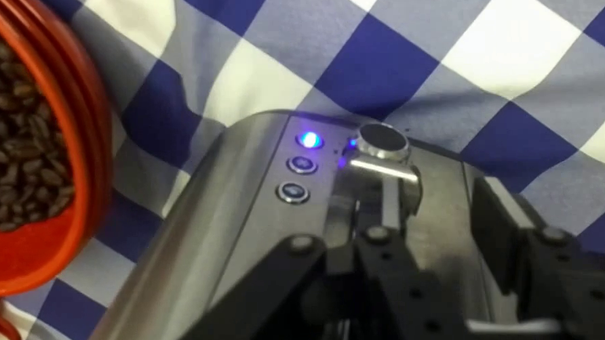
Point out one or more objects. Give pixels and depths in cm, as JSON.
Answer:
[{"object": "buttons", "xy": [302, 164], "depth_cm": 19.4}, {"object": "toaster", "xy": [248, 217], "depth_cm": 16.7}, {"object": "knob", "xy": [383, 141], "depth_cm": 18.8}, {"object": "lever", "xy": [381, 168], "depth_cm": 17.5}]

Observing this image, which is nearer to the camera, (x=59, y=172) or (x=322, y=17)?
(x=322, y=17)

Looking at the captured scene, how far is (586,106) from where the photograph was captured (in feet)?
0.744

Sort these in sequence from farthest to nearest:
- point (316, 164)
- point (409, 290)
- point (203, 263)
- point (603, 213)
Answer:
point (603, 213)
point (316, 164)
point (203, 263)
point (409, 290)

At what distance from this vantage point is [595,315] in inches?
3.47

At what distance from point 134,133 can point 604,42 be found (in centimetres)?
23.8

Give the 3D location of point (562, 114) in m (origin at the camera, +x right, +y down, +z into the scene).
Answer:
(0.126, -0.027, 0.231)

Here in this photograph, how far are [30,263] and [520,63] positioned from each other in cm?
25.0

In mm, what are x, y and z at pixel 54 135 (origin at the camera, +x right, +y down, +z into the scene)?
(-117, -17, 249)

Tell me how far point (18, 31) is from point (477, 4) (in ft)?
0.601

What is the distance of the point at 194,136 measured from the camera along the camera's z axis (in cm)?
27.2

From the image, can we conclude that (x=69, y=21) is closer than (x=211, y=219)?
No

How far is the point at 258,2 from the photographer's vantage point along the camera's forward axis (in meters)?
0.233

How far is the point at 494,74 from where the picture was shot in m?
0.228

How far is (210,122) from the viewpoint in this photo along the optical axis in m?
0.267

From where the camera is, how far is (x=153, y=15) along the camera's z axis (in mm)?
245

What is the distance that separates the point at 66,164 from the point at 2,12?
0.273 ft

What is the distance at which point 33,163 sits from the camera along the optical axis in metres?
0.255
